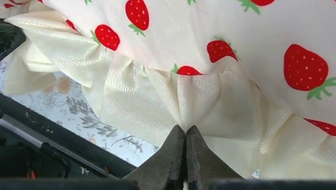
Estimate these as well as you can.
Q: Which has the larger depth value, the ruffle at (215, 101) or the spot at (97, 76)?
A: the spot at (97, 76)
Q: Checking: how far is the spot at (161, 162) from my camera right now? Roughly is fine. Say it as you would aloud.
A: nine centimetres
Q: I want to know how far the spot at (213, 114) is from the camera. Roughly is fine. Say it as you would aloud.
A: fifteen centimetres
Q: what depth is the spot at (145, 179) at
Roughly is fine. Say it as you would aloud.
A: eight centimetres
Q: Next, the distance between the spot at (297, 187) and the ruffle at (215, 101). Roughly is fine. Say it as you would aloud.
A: eleven centimetres
